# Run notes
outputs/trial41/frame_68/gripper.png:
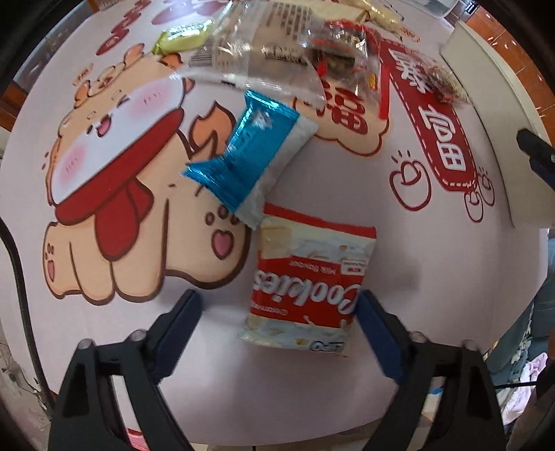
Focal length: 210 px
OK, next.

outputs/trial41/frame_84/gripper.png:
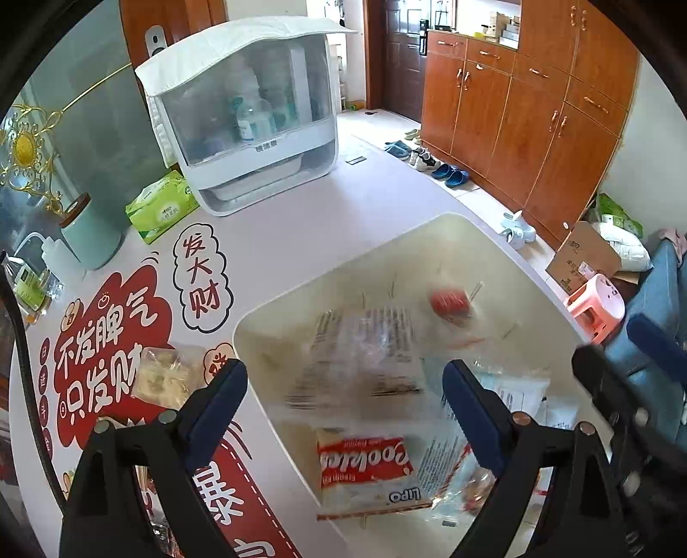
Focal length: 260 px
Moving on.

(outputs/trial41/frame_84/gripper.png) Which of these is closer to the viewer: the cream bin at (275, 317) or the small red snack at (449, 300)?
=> The cream bin.
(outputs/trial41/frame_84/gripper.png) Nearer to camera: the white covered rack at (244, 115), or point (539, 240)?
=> The white covered rack at (244, 115).
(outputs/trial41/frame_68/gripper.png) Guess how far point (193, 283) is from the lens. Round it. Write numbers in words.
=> Eleven centimetres.
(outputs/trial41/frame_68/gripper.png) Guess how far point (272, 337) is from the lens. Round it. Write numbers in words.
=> Ten centimetres.
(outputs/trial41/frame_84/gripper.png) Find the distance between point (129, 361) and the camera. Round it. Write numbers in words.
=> Twenty-five centimetres.
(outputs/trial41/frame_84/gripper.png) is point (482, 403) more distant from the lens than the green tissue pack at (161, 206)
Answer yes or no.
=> No.
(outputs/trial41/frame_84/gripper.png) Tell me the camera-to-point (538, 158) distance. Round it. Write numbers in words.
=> One hundred one centimetres.
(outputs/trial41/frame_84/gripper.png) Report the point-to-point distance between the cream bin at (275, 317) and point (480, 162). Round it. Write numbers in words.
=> One hundred seventy-five centimetres.
